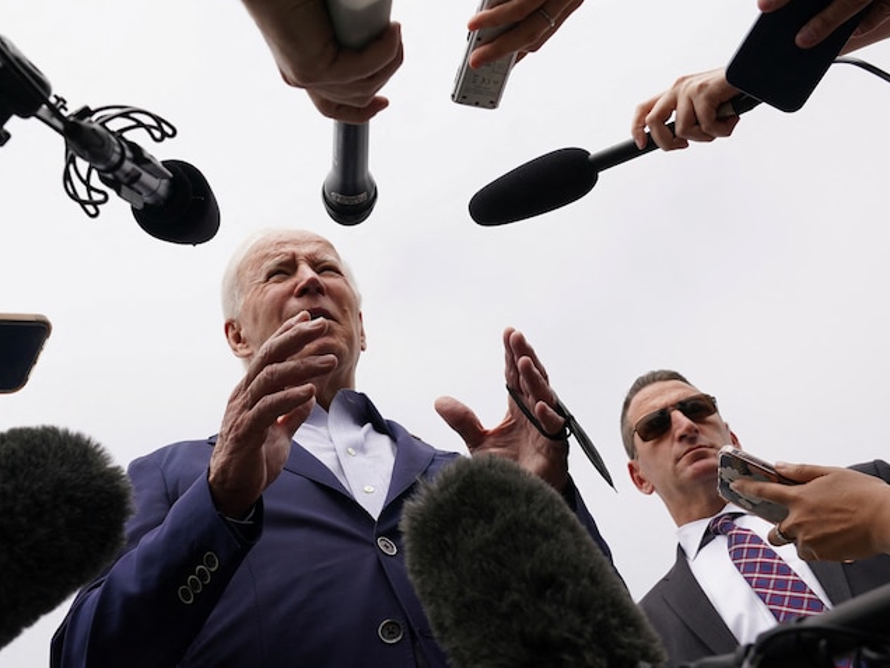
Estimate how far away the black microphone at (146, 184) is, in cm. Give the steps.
Edges: (52, 116), (216, 235)
True size across the line of sight ~ 14.5 cm
Size in pixels = sqrt((216 - 52)**2 + (235 - 116)**2) = 203 px
Focal length ~ 740 px
Distance = focal length * true size / size in pixels = 740 * 14.5 / 203 = 52.9 cm
